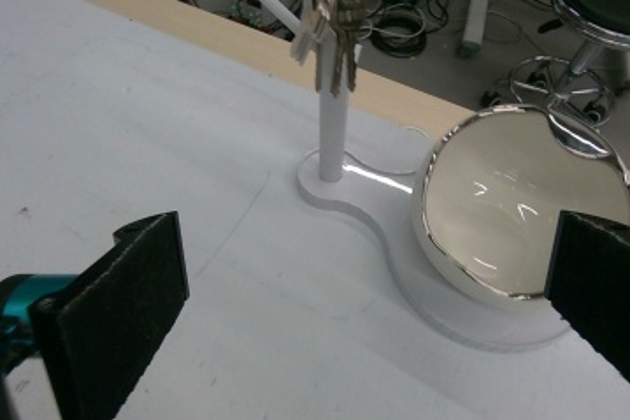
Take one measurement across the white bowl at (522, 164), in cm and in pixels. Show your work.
Real size: about 12.8 cm
Opposite edges: (440, 273), (592, 130)
Size in the image = sqrt((592 - 440)^2 + (273 - 130)^2) = 209 px
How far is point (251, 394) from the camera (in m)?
0.259
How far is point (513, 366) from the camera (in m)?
0.275
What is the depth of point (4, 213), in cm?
32.3
